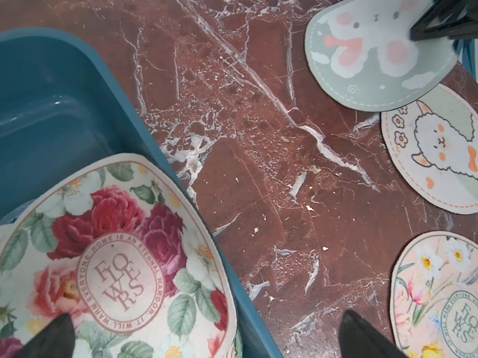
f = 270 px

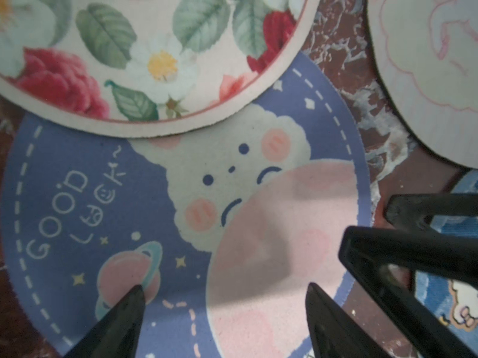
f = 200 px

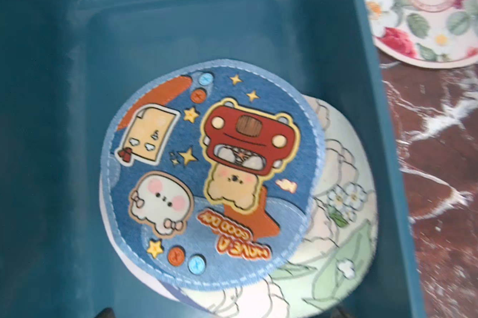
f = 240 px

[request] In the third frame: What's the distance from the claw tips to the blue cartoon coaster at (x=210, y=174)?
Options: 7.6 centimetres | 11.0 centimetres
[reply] 11.0 centimetres
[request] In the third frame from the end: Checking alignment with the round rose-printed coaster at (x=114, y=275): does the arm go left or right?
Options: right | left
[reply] left
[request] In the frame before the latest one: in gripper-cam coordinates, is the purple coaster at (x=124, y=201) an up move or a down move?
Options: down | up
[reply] up
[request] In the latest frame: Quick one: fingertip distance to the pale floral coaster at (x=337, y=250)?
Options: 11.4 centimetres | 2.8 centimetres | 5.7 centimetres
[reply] 11.4 centimetres
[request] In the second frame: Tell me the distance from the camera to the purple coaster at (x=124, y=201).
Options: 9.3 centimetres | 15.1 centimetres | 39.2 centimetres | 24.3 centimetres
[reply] 9.3 centimetres
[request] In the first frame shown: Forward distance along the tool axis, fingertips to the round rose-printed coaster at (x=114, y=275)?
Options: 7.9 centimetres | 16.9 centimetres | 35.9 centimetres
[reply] 7.9 centimetres
